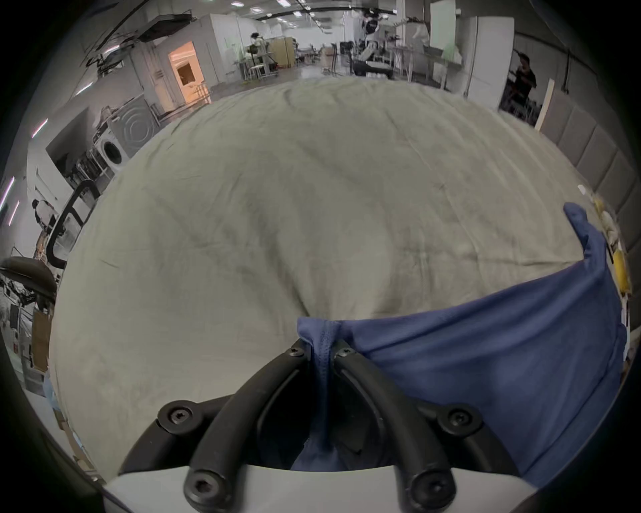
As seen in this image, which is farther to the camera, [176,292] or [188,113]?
[188,113]

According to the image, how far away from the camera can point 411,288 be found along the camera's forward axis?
0.104 m

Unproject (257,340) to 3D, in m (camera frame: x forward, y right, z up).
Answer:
(0.097, -0.036, -0.047)

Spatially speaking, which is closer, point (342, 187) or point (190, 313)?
point (190, 313)

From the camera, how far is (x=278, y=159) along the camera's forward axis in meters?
0.182

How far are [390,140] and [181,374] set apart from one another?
0.297 m

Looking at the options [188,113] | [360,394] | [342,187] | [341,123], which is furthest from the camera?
[188,113]

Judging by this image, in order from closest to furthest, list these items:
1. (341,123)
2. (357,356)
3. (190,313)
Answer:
1. (357,356)
2. (190,313)
3. (341,123)

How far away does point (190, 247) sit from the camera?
0.447 ft

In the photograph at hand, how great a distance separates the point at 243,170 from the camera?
0.592 feet

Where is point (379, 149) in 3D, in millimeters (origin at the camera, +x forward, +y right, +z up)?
(178, 63, 116)

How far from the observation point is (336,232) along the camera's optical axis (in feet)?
0.421

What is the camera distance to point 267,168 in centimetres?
17.5

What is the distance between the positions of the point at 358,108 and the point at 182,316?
14.31 inches

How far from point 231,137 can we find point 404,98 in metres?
0.369

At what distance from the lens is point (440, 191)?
142 mm

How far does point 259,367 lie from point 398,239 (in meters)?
0.117

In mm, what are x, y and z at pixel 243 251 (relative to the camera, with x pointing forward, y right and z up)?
(127, -55, 4)

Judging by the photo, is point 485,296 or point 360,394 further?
point 485,296

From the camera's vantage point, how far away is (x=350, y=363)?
7.7 cm

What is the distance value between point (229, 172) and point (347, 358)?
208 millimetres

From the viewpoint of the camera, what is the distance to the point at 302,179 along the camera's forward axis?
0.526ft

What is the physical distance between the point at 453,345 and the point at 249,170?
231mm
